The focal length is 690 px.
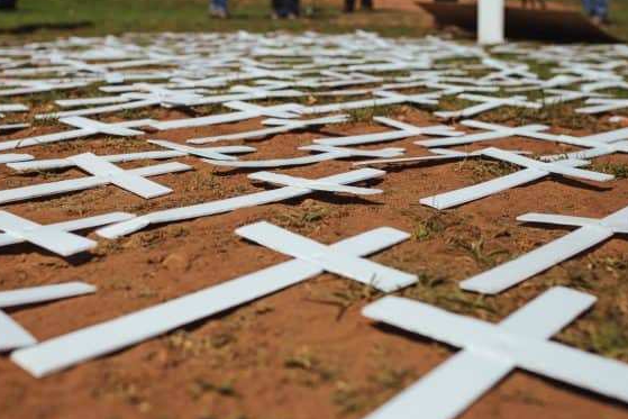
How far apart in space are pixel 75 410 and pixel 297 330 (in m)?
0.46

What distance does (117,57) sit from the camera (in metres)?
5.48

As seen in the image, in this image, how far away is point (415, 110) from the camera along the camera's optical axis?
3788mm

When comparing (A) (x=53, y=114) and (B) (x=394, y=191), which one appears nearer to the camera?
(B) (x=394, y=191)

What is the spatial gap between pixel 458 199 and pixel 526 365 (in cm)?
102

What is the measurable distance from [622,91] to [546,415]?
12.5 feet

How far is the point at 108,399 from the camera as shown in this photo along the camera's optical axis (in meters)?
1.15

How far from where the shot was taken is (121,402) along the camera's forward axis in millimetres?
1149

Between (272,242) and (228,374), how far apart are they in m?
0.59

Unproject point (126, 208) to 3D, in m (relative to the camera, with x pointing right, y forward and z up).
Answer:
(-0.58, 2.10, 0.00)

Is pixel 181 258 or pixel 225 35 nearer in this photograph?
pixel 181 258

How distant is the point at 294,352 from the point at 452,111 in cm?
265

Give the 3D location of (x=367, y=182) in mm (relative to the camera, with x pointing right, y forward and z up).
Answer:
(191, 2445, 95)

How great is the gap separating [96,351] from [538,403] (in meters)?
0.80

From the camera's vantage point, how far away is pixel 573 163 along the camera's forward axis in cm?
270

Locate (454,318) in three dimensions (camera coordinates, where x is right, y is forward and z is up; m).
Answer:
(0.28, 1.37, -0.22)

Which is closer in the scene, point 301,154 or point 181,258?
point 181,258

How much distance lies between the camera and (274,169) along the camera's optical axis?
8.37ft

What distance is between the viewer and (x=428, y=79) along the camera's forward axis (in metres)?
4.69

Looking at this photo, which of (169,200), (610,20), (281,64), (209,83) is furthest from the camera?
(610,20)

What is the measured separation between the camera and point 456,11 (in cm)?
788

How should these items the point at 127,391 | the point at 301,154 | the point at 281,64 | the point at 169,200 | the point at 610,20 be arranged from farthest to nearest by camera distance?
the point at 610,20, the point at 281,64, the point at 301,154, the point at 169,200, the point at 127,391

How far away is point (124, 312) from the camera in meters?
1.44
